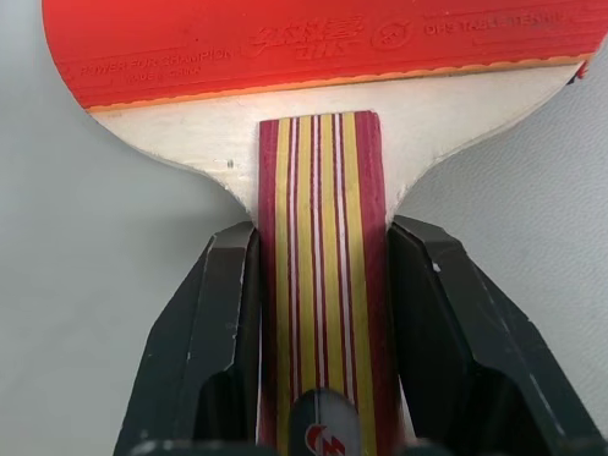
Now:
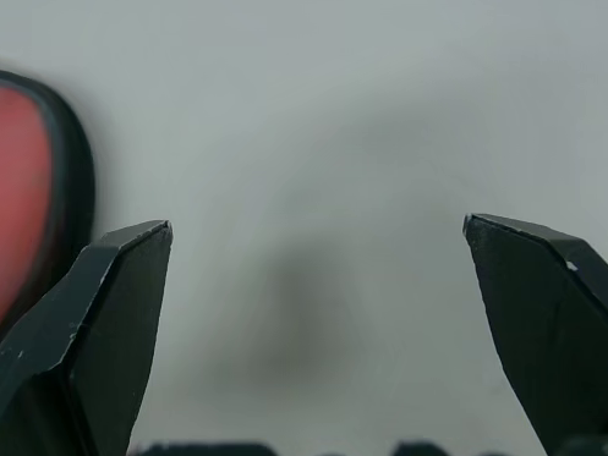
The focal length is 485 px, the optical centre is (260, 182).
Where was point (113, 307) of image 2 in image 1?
on the gripper
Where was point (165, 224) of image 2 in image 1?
on the gripper
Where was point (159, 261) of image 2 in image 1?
on the gripper
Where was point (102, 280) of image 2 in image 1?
on the gripper
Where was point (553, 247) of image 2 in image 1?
on the gripper
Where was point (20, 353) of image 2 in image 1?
on the gripper
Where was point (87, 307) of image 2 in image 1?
on the gripper
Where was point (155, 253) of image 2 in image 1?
on the gripper
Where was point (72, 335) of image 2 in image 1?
on the gripper
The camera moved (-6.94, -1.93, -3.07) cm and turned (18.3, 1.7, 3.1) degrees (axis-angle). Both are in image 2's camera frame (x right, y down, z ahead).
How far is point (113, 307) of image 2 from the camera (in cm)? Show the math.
Match in image 1: it moves with the camera, so can't triangulate
Depth by eye ≈ 7.0 cm
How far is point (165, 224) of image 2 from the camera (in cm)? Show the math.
Match in image 1: it moves with the camera, so can't triangulate
Depth by eye ≈ 10.3 cm
